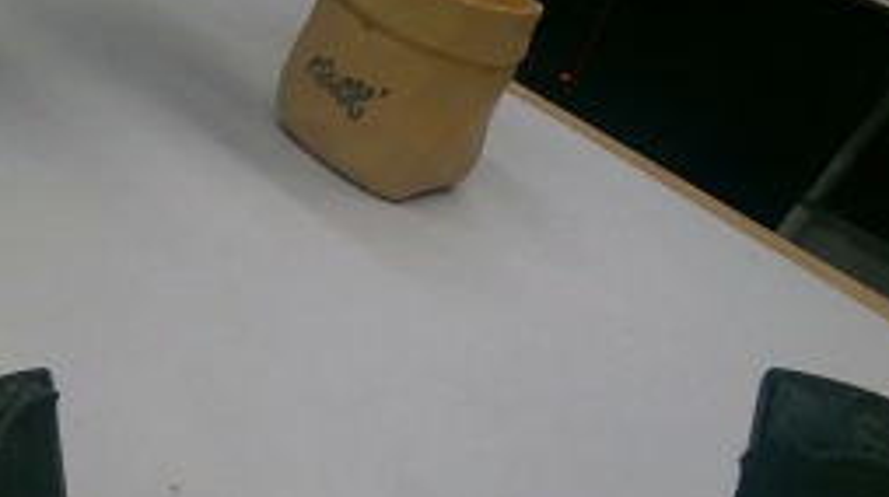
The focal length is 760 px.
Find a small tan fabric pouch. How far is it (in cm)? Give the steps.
Pixel: (407, 50)
Edge pixels: (311, 25), (492, 109)
Size in the image = √((492 - 311)² + (109 - 25)²) = 200 px
Real size ≈ 7.4 cm
Distance from the camera = focal length × real size / size in the image = 760 × 7.4 / 200 = 28.1 cm
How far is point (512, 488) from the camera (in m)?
0.19
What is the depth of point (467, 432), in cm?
20.1
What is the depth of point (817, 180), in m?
1.43
